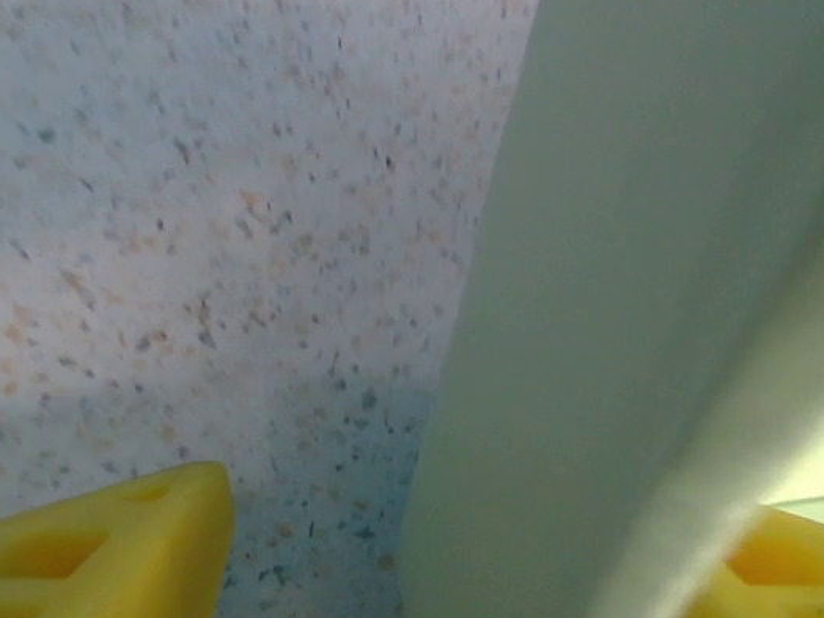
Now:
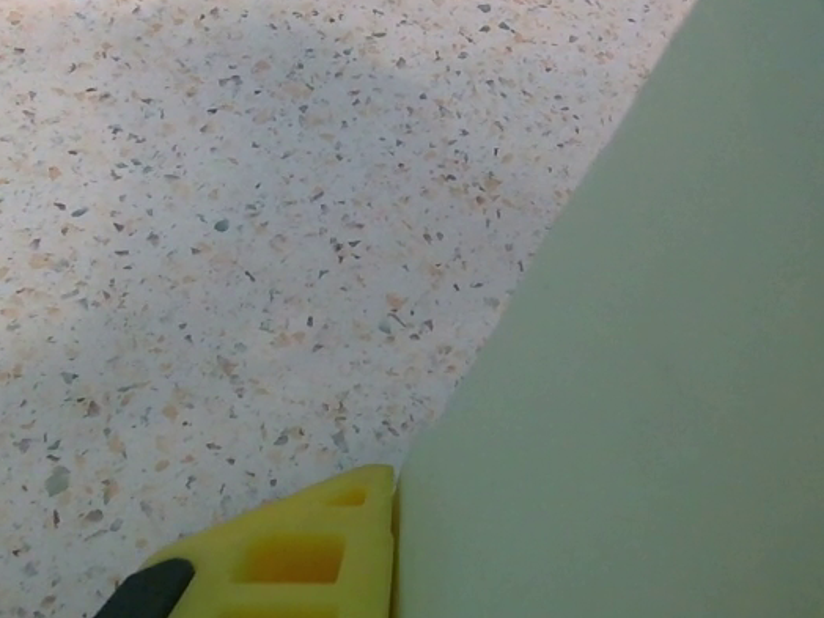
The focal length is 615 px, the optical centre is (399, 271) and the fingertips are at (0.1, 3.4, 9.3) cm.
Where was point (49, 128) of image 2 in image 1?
out of view
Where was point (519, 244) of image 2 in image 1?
[372, 131]
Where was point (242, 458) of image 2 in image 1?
[102, 369]
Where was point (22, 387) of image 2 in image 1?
out of view
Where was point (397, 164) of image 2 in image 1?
[236, 60]
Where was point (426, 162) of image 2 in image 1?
[268, 58]
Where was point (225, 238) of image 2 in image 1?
[53, 149]
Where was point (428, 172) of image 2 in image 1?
[271, 67]
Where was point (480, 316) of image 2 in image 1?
[338, 204]
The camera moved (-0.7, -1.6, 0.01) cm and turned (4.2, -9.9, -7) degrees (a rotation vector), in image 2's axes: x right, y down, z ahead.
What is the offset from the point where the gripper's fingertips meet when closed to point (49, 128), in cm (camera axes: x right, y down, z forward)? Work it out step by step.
Same point in image 1: out of view, so can't triangulate
Depth by eye ≈ 14.7 cm
Right of the camera ≈ -8.5 cm
Down from the camera ≈ -3.5 cm
Offset = (right, down, depth) - fingertips = (-8.5, -3.5, 14.7) - (0.1, 3.4, 9.3) = (-8.6, -6.9, 5.4) cm
Would closing now pinch that exact spot? no
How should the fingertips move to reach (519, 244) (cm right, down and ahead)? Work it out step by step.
Same point in image 1: (372, 131)
Lens distortion: small
With the camera's turn undone = (372, 131) rotated by (-4.2, 9.9, 7) degrees = (493, 181)
Parallax in y = 181 - 244 = -63 px
Pixels from centre = 181 - 271 = -90 px
Depth = (focal length × move down - pixels from centre × move ahead) / parallax = (615 × (-1.6) - (-90) × 0.01) / (-63) = (-984 - (-0.9)) / (-63) = -983.1 / (-63) = 15.6 cm
Right of the camera = (x - centre x) × depth / focal length = (519 - 399) × 15.6 / 615 = 3.0 cm
Down from the camera = (y - centre y) × depth / focal length = (244 - 271) × 15.6 / 615 = -0.7 cm
Offset = (right, down, depth) - fingertips = (3.0, -0.7, 15.6) - (0.1, 3.4, 9.3) = (2.9, -4.1, 6.3) cm
Would closing now pinch that exact spot? no
